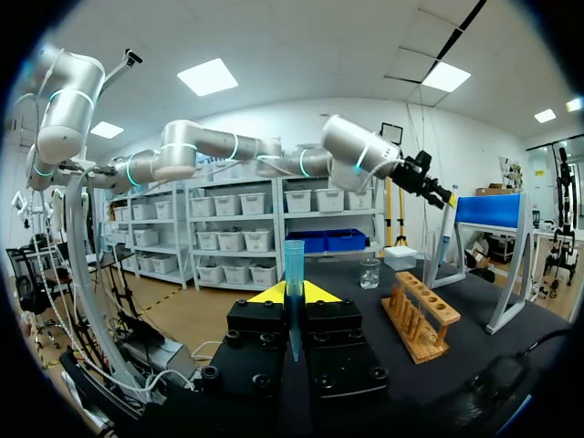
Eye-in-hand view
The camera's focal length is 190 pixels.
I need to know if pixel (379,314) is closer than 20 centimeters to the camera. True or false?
false
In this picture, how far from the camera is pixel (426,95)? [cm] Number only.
199.4
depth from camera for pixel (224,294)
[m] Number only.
2.128
